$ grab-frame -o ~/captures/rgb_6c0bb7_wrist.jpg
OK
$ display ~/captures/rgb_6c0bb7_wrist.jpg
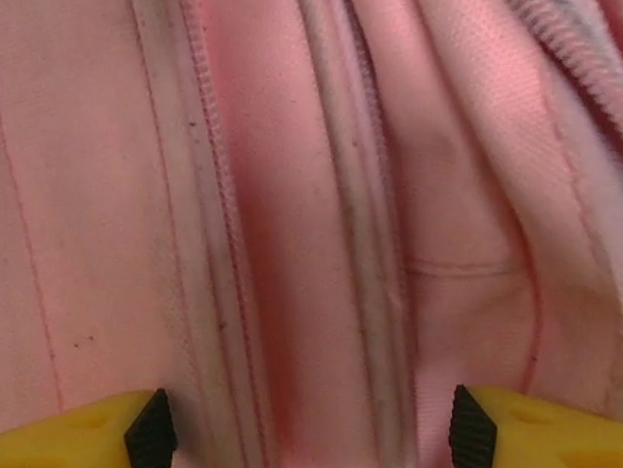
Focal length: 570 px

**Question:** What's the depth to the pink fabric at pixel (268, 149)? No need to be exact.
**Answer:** roughly 90 millimeters

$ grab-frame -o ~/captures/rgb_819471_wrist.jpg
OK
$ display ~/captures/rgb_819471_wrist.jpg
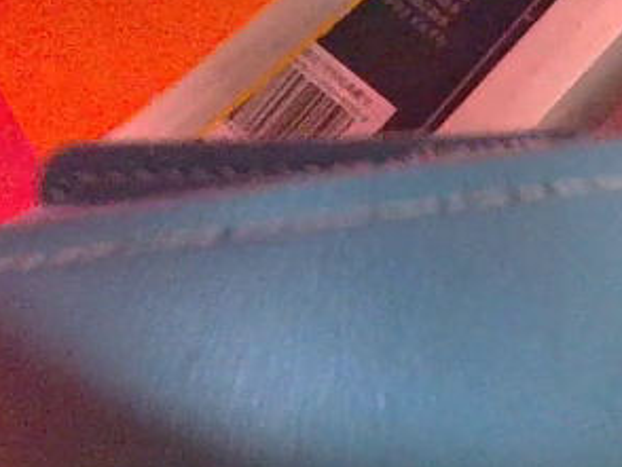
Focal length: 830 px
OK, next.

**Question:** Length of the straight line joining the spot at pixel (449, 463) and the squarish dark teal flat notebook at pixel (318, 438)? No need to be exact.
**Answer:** roughly 10 millimeters

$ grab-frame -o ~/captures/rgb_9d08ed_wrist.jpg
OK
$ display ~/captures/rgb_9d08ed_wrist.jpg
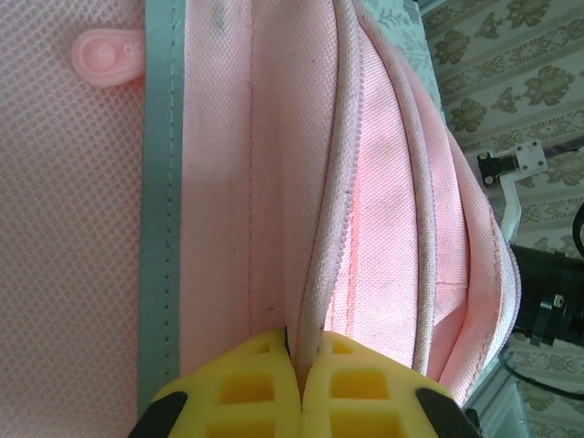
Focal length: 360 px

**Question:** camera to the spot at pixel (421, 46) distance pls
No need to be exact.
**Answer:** roughly 659 millimeters

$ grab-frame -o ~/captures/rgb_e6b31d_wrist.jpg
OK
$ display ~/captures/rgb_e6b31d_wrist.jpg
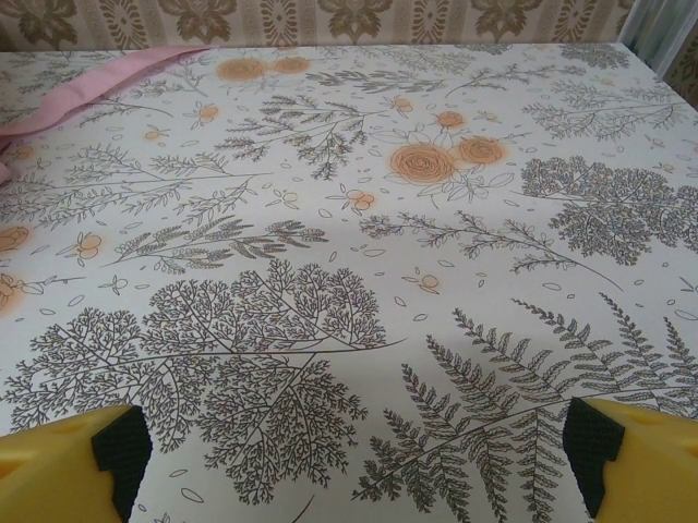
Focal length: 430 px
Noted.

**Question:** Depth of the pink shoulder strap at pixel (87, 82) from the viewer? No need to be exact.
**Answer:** roughly 304 millimeters

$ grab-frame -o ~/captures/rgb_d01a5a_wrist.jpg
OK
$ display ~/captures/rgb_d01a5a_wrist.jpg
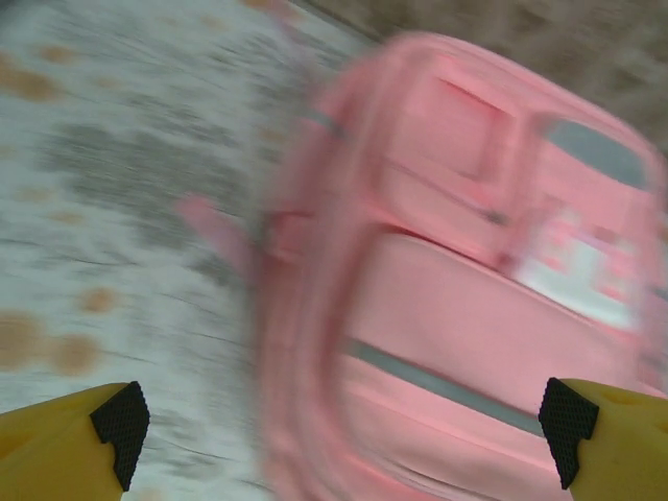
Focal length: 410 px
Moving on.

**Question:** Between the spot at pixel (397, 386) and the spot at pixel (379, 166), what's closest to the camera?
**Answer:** the spot at pixel (397, 386)

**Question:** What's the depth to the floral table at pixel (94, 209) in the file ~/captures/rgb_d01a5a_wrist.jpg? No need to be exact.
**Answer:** roughly 307 millimeters

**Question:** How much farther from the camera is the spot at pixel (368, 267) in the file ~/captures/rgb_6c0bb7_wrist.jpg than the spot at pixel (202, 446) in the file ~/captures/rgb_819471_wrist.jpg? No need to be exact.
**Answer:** 35 millimeters

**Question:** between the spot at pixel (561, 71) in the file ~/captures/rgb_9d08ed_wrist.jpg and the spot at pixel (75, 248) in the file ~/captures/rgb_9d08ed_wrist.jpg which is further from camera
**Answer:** the spot at pixel (561, 71) in the file ~/captures/rgb_9d08ed_wrist.jpg

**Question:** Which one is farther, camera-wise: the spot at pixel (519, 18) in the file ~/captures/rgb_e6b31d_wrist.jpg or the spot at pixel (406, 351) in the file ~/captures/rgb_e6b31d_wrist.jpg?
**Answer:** the spot at pixel (519, 18) in the file ~/captures/rgb_e6b31d_wrist.jpg

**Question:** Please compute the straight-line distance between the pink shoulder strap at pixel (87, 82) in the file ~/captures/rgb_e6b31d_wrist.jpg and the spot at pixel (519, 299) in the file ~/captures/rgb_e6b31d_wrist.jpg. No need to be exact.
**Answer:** roughly 324 millimeters

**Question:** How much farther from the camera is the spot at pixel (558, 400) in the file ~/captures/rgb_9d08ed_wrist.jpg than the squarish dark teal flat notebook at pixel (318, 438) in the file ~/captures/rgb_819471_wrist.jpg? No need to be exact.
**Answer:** 596 millimeters

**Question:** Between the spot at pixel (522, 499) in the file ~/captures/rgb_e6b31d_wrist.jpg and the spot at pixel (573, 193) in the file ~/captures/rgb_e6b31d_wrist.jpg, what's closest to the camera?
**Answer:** the spot at pixel (522, 499) in the file ~/captures/rgb_e6b31d_wrist.jpg

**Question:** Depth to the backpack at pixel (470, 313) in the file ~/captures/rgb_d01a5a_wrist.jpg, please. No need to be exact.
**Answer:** roughly 278 millimeters

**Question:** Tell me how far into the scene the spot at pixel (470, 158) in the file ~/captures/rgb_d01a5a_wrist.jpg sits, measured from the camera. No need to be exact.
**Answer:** roughly 323 millimeters

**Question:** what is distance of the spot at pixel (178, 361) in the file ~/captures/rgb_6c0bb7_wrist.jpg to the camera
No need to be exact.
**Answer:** roughly 92 millimeters

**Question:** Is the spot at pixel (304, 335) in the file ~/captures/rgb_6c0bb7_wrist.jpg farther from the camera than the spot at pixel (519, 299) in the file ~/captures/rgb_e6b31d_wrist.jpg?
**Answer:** nope

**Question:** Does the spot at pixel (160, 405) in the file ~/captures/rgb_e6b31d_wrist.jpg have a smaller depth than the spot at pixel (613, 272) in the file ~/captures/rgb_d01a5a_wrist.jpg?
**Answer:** yep

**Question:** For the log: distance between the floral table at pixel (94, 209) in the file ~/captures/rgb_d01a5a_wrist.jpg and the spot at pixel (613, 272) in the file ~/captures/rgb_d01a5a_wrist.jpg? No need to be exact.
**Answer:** roughly 410 millimeters

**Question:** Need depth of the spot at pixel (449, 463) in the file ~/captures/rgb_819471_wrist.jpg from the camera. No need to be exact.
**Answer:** roughly 57 millimeters

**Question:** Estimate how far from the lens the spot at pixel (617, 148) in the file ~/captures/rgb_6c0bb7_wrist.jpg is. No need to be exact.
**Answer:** roughly 82 millimeters

